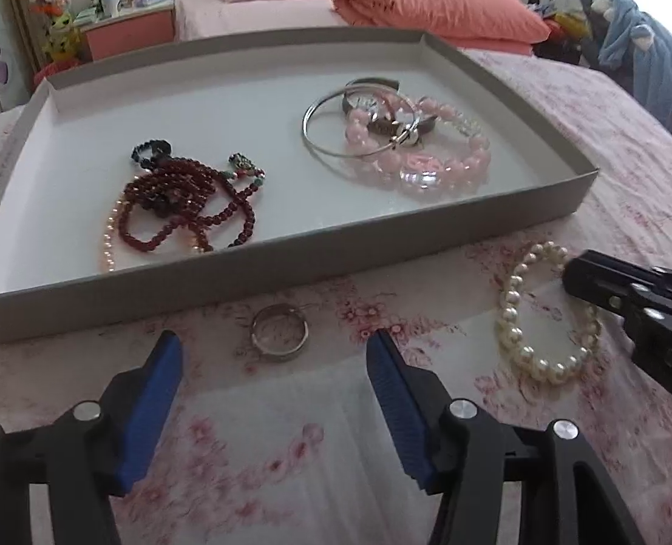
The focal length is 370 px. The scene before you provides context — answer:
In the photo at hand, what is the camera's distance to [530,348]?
0.470 ft

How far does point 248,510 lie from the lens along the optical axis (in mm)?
99

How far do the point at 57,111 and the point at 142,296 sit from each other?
0.683 ft

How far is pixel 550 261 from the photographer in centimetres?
17.5

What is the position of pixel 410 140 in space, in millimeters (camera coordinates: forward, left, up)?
(210, -46, 77)

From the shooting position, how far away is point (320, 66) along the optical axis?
26.5 cm

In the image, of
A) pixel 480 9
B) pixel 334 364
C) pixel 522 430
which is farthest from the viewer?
pixel 480 9

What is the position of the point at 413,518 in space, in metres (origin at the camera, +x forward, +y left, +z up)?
(0.103, -0.029, -0.082)

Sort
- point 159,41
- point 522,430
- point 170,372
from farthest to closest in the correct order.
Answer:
point 159,41, point 170,372, point 522,430

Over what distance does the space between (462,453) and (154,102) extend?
26.7 cm

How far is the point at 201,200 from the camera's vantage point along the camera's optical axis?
0.16m

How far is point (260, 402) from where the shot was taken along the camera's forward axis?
0.398 feet

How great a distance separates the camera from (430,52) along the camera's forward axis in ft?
0.93

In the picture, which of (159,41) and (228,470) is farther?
(159,41)

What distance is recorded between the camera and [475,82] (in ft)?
0.82

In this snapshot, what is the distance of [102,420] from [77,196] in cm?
15.3

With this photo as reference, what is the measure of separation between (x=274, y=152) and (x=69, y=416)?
169 millimetres

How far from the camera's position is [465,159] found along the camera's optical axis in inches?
7.74

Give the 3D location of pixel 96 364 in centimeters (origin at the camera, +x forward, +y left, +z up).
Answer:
(11.8, 8.9, -3.7)

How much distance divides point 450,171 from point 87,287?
17.8 centimetres

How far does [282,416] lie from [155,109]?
21.5 cm

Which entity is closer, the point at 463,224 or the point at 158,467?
the point at 158,467
